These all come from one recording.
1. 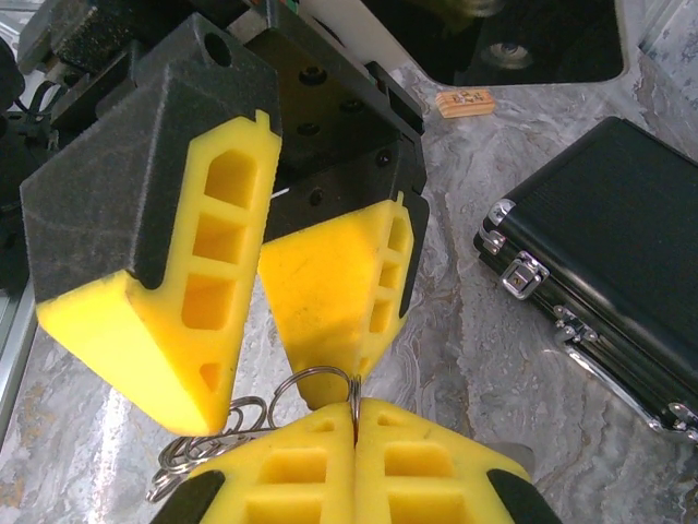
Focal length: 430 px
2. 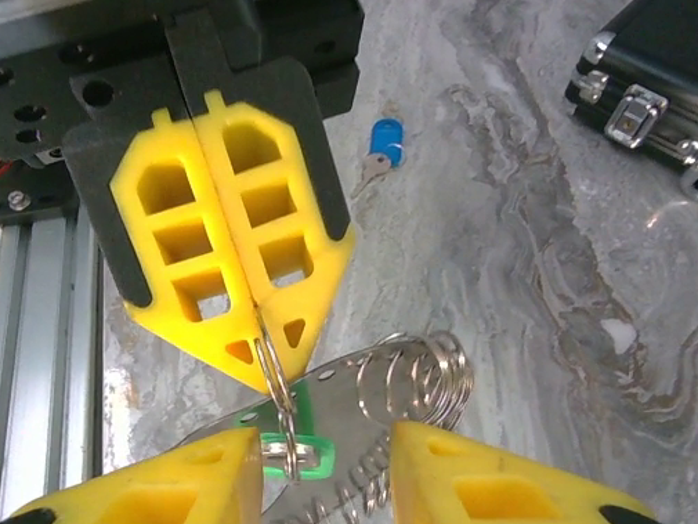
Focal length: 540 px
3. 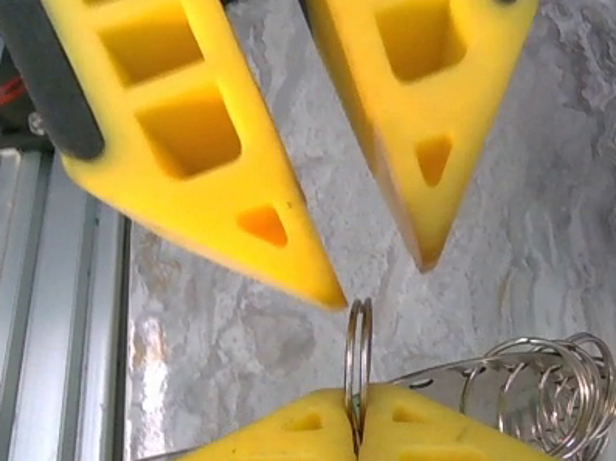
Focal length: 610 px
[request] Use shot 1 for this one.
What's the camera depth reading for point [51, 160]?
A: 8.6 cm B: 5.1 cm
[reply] A
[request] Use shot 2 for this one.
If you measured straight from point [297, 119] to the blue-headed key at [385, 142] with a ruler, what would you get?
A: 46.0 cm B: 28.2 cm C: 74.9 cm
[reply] B
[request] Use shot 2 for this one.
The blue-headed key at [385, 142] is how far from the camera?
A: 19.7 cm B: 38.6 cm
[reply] B
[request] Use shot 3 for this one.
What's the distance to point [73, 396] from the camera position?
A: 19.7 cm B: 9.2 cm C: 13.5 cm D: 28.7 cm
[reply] D
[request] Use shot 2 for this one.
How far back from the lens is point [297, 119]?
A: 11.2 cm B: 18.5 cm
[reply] A
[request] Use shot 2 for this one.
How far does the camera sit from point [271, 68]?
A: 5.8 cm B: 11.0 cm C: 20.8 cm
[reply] B
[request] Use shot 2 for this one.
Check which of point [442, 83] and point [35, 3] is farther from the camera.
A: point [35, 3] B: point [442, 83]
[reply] B
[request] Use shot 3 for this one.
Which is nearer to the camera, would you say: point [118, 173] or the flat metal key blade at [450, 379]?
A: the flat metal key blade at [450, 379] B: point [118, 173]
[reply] B
